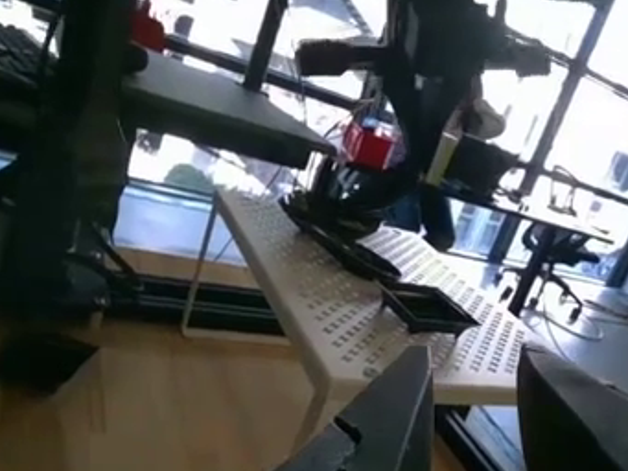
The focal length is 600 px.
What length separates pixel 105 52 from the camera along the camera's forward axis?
0.53 metres

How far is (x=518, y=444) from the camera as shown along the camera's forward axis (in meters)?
0.58

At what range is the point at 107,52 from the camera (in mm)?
534

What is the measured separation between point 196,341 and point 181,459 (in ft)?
0.58

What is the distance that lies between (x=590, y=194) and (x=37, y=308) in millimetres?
4425

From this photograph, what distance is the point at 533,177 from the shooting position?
412.2cm

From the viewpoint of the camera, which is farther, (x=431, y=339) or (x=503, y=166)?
(x=503, y=166)

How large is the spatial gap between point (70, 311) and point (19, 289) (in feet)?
0.14

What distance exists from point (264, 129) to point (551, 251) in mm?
2881

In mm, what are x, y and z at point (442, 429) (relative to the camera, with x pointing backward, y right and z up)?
(-584, 130, -196)

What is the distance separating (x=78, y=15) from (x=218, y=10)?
291.1 cm

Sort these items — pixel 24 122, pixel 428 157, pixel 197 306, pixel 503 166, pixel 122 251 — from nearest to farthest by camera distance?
pixel 428 157
pixel 197 306
pixel 122 251
pixel 24 122
pixel 503 166

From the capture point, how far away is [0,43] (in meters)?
1.17

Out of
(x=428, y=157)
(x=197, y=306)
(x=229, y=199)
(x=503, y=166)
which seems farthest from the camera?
(x=503, y=166)

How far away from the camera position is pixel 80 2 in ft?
1.71

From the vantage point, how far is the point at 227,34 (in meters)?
3.29

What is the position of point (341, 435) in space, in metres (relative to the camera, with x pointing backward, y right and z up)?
(-0.070, 0.003, -0.023)

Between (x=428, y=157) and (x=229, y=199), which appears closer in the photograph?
(x=428, y=157)

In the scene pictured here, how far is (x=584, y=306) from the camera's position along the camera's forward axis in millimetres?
4176

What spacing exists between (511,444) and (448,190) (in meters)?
1.98

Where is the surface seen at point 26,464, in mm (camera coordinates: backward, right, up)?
(-415, -181, -148)

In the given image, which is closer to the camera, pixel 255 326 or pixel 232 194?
pixel 232 194

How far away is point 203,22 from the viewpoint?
326.6cm
